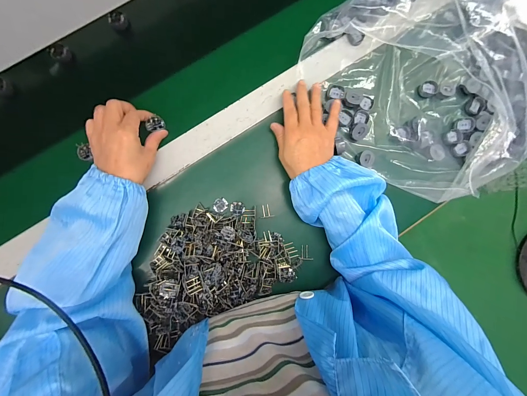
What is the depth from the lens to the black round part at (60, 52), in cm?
40.7
